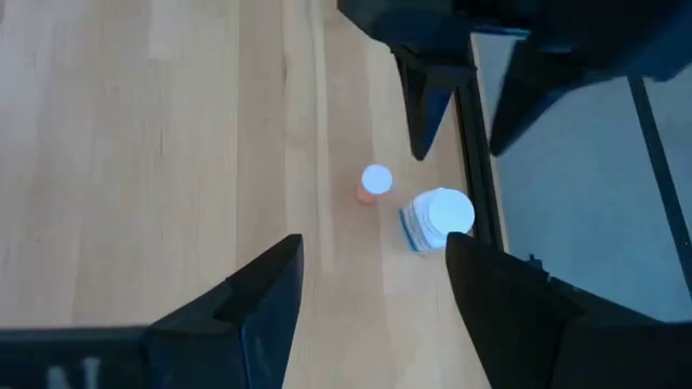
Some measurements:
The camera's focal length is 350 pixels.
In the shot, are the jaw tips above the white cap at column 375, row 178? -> No.
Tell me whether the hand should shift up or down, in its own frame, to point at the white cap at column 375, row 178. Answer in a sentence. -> In the gripper's frame, the vertical direction toward the white cap at column 375, row 178 is down.
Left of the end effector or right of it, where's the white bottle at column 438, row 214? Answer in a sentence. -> The side of the gripper that the white bottle at column 438, row 214 is on is the right.
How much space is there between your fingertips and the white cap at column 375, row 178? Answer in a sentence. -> From the end effector fingertips to the white cap at column 375, row 178 it is 19.8cm.
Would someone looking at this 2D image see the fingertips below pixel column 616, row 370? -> No.
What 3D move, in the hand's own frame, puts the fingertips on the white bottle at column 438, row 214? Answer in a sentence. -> The hand-frame displacement from the fingertips to the white bottle at column 438, row 214 is 6.2cm to the right, 5.9cm down and 16.1cm forward.
